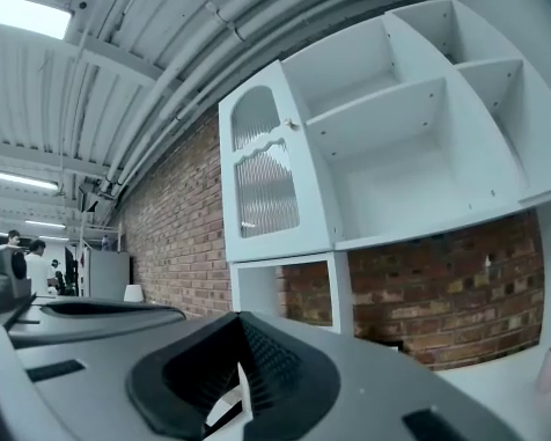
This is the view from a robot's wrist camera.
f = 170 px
est. distance the shelf at (395, 134) to pixel (262, 85) (cm)	46
pixel (262, 85) depth estimate (cm)	52
pixel (249, 82) z distance from camera (cm)	55
